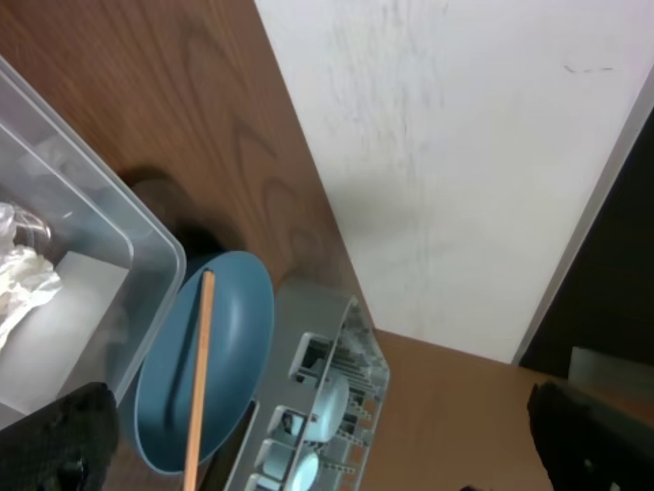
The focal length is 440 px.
Query: What's the fingertip-to-target distance if the target is the blue plate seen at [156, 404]? A rough figure will do.
Result: Approx. 36 cm
